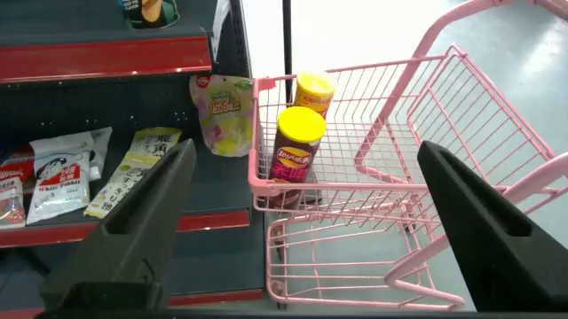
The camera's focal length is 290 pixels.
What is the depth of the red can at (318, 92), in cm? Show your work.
True size ≈ 6.3 cm
Opposite edges: (297, 84), (332, 98)
Apparent size = √((332 − 297)² + (98 − 84)²) = 38 px
Depth = focal length × true size / apparent size = 290 × 6.3 / 38 = 48.1 cm
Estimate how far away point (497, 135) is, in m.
1.54
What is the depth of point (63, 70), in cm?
36.1
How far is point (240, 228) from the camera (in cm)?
105.7
